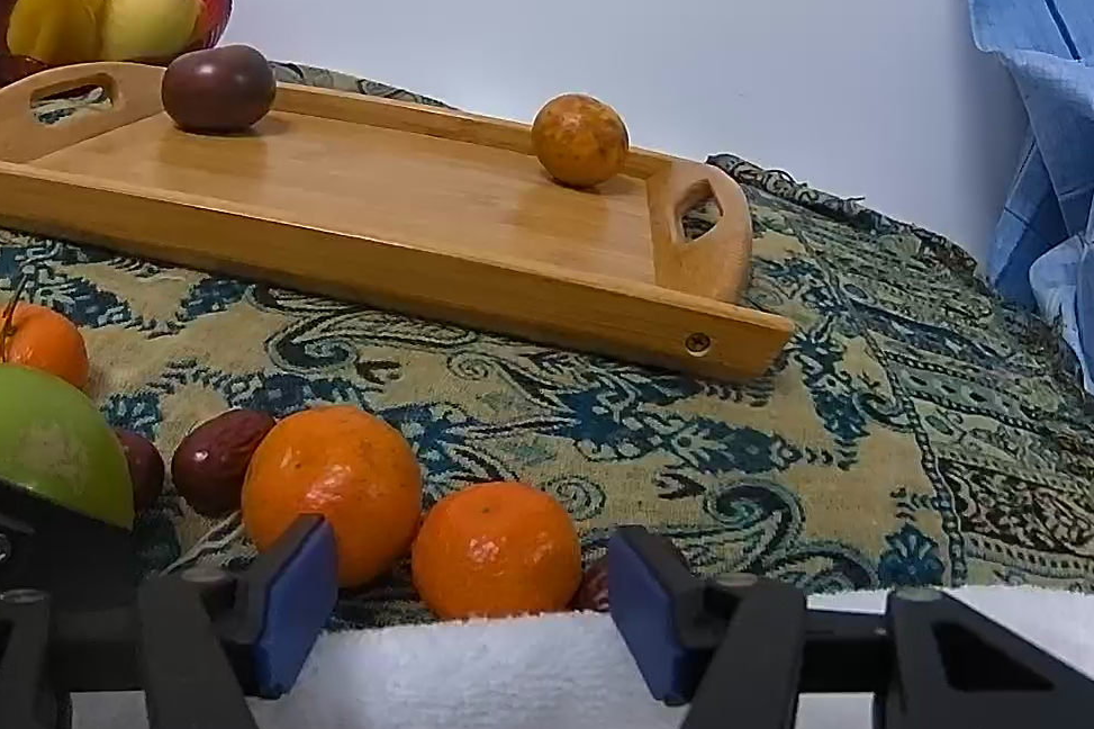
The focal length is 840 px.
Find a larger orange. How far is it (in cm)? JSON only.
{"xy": [342, 464], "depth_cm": 17.2}
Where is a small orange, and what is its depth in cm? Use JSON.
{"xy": [497, 550], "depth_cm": 16.7}
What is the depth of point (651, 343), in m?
0.275
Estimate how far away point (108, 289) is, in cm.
27.9
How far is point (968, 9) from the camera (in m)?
0.659
